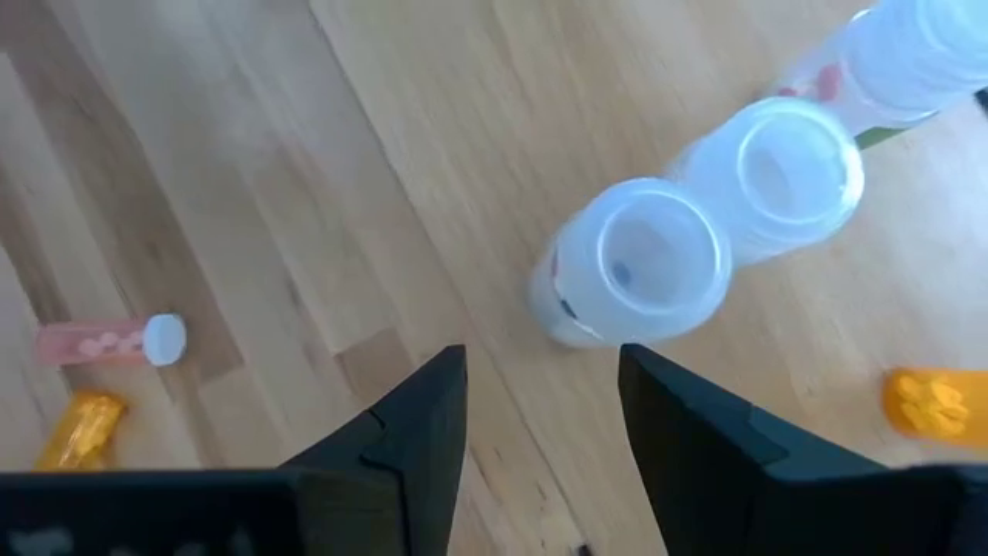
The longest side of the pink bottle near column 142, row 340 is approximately 7.5 centimetres.
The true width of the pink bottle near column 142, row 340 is 2.3 centimetres.
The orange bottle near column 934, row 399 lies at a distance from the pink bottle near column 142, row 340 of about 34.3 centimetres.
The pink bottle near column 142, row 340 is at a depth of 26.5 centimetres.
